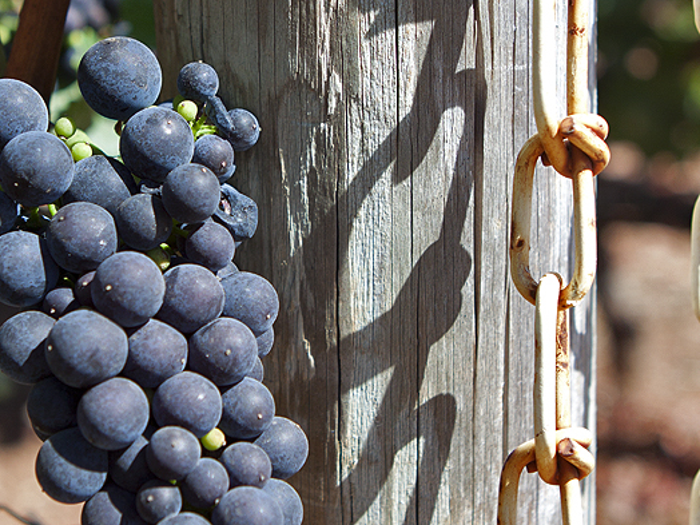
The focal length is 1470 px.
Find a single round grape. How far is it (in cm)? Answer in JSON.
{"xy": [86, 349], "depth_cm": 25.6}
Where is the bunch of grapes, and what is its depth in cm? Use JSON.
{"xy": [138, 331], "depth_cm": 26.4}
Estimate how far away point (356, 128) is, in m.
0.29
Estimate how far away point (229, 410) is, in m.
0.27
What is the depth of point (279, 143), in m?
0.29
